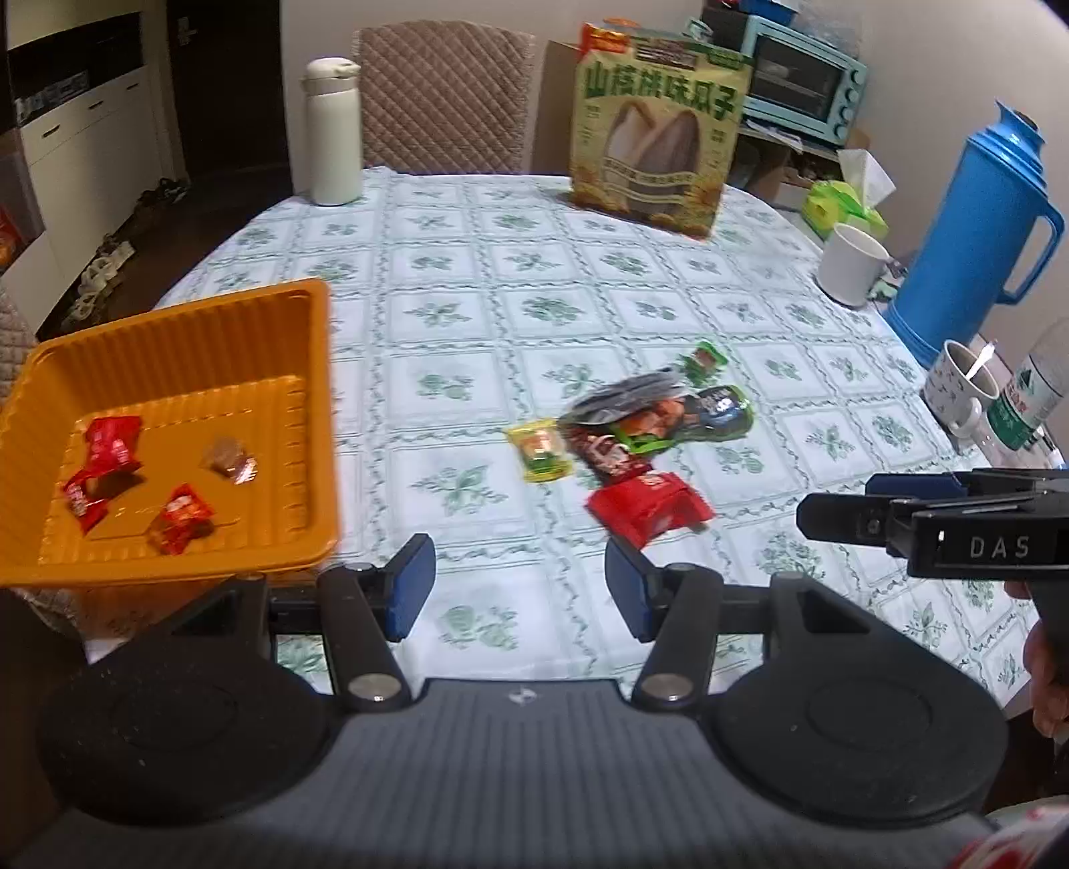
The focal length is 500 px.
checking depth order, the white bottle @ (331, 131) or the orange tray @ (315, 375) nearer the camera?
The orange tray.

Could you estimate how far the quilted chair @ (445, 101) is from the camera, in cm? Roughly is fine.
101 centimetres.

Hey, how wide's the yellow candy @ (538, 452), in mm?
31 millimetres.

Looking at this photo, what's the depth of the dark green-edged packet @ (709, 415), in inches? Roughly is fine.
13 inches.

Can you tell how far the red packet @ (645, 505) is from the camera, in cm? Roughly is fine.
28 centimetres.

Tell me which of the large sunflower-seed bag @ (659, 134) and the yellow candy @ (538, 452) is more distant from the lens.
The large sunflower-seed bag.

